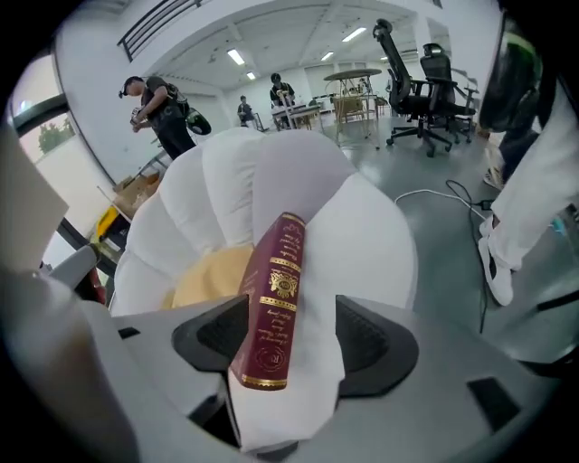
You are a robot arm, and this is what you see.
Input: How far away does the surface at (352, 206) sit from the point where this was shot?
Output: Around 8.3 inches.
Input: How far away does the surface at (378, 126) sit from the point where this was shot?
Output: Around 62.3 inches.
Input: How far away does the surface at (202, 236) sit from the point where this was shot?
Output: Around 16.3 inches.
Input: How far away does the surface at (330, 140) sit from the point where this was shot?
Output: Around 10.2 inches.
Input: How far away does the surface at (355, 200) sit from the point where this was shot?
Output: Around 8.4 inches.
